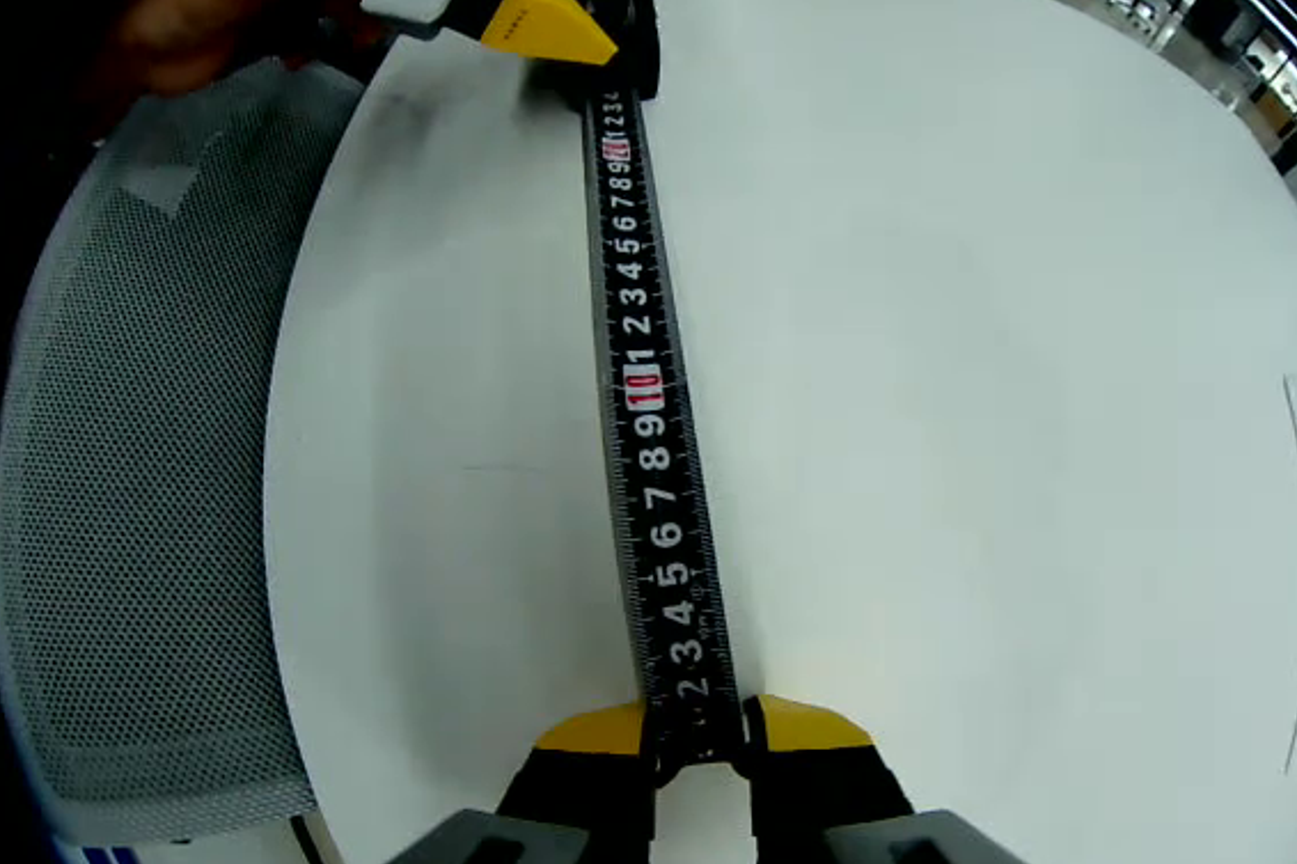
Would you mind estimating how wide the black tape measure at (658, 491) is? A rough figure will do.

2 centimetres

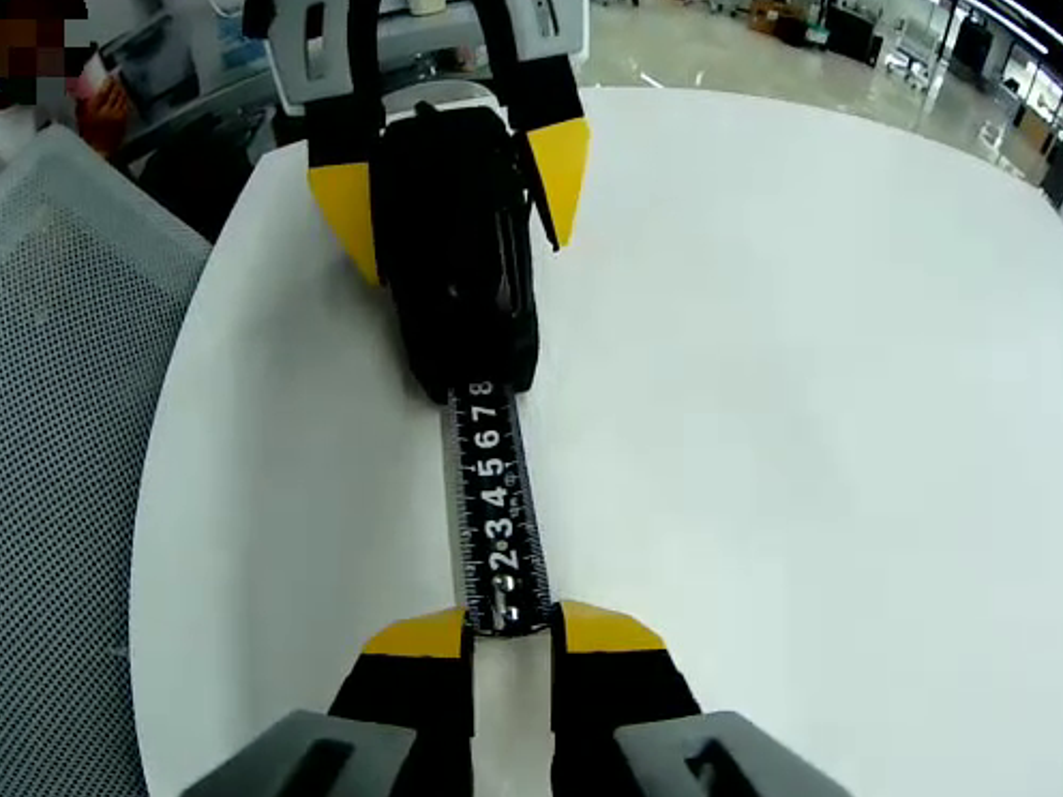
Would you mind estimating how wide the tape measure at (491, 487) is? A rough figure will do.

2 centimetres

